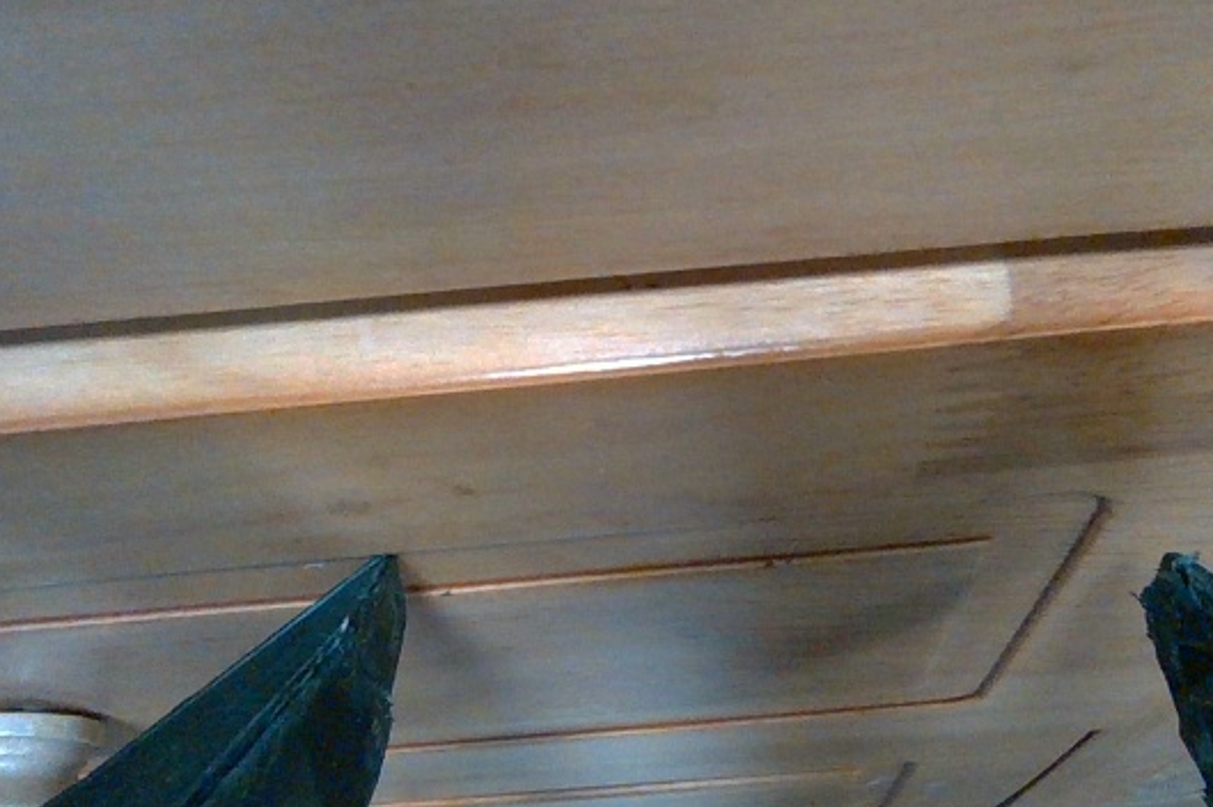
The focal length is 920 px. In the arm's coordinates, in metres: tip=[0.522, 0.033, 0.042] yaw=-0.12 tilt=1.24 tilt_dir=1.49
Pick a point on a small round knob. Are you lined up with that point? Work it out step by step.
Small round knob: at (8, 750)
Spot straight below the gripper: (755, 573)
Error right in the image ≈ -0.103 m
Error up in the image ≈ -0.008 m
Image right, in the arm's axes = (cos(yaw), sin(yaw)) = (cos(-0.12), sin(-0.12)) = (0.993, -0.120)
Image up, in the arm's axes = (-sin(yaw), cos(yaw)) = (0.120, 0.993)
Move = error right × image right + error up × image up = -0.103 × (0.993, -0.120) + (-0.008) × (0.120, 0.993) = (-0.103, 0.004) m
Target = tip + move = (0.522, 0.033) + (-0.103, 0.004) = (0.419, 0.037) m
Length of the move = √((-0.103)² + 0.004²) = 0.103 m
Lined up (within 0.02 m)? 0.103 ≥ 0.02, so no
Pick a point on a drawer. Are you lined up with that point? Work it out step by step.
Drawer: at (707, 613)
Spot straight below the gripper: (755, 573)
Error right in the image ≈ -0.006 m
Error up in the image ≈ 0.002 m
Image right, in the arm's axes = (cos(yaw), sin(yaw)) = (cos(-0.12), sin(-0.12)) = (0.993, -0.120)
Image up, in the arm's axes = (-sin(yaw), cos(yaw)) = (0.120, 0.993)
Move = error right × image right + error up × image up = -0.006 × (0.993, -0.120) + 0.002 × (0.120, 0.993) = (-0.006, 0.003) m
Target = tip + move = (0.522, 0.033) + (-0.006, 0.003) = (0.516, 0.036) m
Length of the move = √((-0.006)² + 0.003²) = 0.007 m
Lined up (within 0.02 m)? 0.007 < 0.02, so yes
